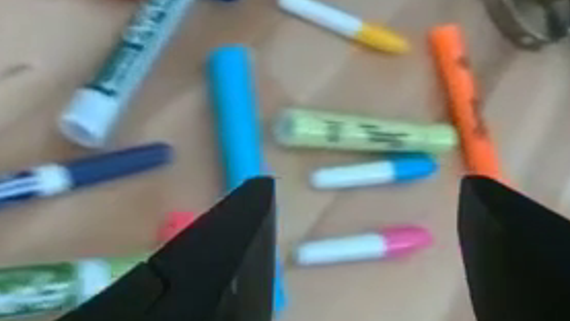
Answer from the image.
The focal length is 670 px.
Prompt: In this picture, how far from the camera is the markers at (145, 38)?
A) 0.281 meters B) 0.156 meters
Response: A)

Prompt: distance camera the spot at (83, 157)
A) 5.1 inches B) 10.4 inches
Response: B)

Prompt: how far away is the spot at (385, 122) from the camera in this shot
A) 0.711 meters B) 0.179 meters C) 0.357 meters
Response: C)

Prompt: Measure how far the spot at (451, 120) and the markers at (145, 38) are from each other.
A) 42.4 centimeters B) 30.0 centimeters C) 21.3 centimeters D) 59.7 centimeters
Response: C)

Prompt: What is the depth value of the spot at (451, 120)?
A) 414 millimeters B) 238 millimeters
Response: A)

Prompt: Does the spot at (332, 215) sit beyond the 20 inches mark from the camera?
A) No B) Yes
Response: A)

